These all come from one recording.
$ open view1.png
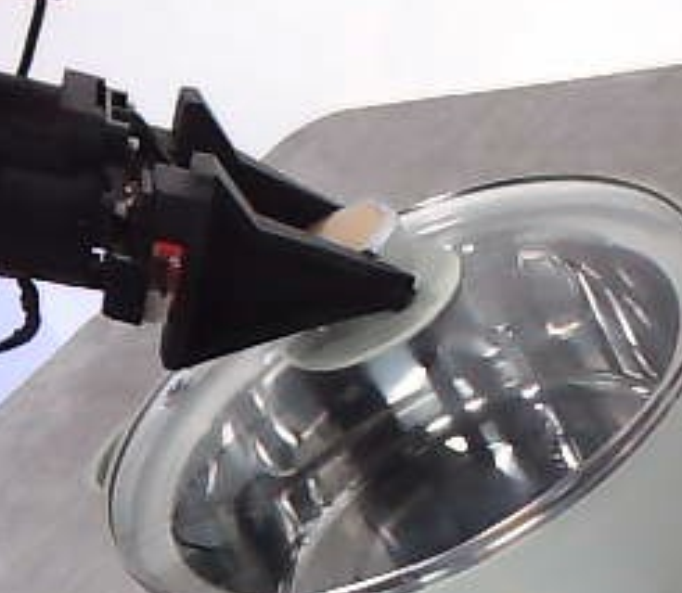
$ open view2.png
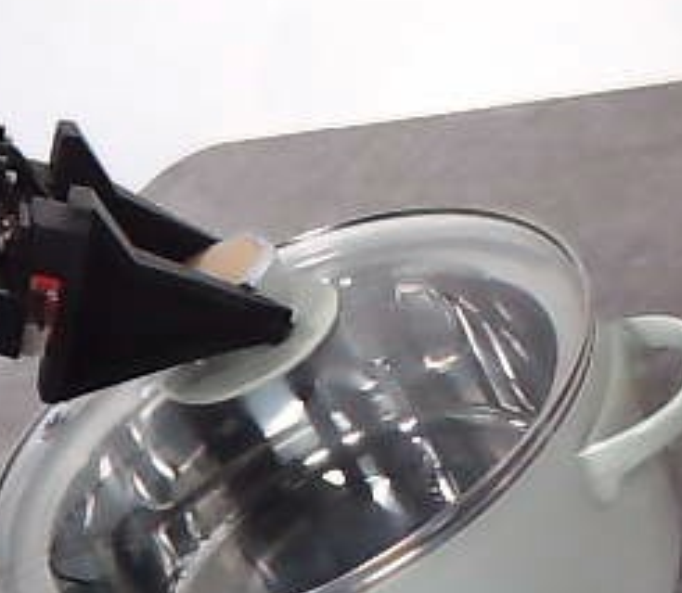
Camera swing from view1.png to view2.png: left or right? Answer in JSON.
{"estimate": "right"}

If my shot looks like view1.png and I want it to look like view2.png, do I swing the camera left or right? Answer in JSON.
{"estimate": "right"}

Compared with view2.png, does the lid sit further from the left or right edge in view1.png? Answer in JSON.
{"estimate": "left"}

